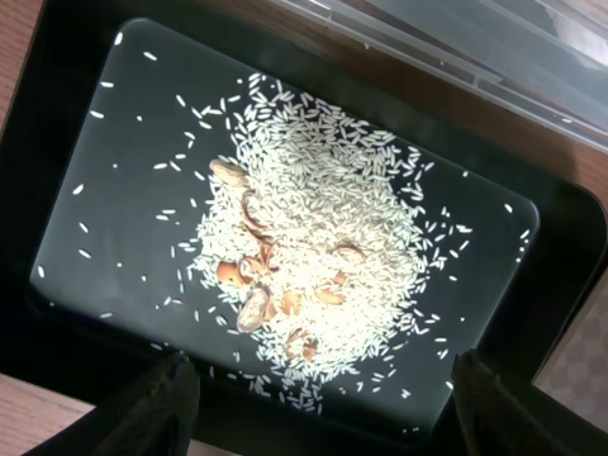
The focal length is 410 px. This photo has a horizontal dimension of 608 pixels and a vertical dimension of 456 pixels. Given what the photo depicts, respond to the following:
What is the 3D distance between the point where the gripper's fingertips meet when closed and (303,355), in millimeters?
144

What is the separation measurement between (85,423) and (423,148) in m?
0.195

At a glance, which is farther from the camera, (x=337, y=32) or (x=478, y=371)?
(x=337, y=32)

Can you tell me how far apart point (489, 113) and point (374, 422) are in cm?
19.0

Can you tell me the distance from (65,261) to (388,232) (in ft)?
0.569

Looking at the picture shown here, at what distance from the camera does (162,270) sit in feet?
0.737

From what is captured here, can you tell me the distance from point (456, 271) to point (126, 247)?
18.2 cm

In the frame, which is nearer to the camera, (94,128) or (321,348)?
(94,128)

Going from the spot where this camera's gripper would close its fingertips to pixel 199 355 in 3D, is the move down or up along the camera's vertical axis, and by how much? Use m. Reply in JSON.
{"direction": "down", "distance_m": 0.038}

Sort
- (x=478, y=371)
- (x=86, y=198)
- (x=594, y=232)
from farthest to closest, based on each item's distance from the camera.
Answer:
(x=86, y=198) > (x=594, y=232) > (x=478, y=371)

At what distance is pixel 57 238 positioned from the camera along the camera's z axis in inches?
8.67

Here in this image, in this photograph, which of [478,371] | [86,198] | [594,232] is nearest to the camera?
[478,371]

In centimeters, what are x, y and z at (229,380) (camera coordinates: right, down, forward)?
(-4.2, 8.8, 23.7)

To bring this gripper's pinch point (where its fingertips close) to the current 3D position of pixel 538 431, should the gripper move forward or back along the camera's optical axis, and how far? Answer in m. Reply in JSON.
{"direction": "back", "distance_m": 0.038}

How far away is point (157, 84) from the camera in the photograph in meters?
0.208

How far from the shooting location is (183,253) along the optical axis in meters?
0.223

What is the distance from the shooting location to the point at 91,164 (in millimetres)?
214

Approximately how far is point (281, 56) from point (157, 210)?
0.101m

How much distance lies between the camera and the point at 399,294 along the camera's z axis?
0.229 m

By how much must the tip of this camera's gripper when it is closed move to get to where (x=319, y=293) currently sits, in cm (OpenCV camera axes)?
(0.6, 0.2, 13.1)

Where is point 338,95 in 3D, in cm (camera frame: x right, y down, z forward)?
(1.8, -6.7, 20.9)

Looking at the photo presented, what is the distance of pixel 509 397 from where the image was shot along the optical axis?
0.067 m

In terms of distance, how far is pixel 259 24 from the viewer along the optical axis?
8.13 inches

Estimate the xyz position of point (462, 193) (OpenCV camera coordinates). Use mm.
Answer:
(87, -19, 222)

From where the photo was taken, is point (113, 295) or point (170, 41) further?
point (113, 295)

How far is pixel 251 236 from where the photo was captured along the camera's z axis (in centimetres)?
22.0

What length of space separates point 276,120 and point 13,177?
0.123 meters
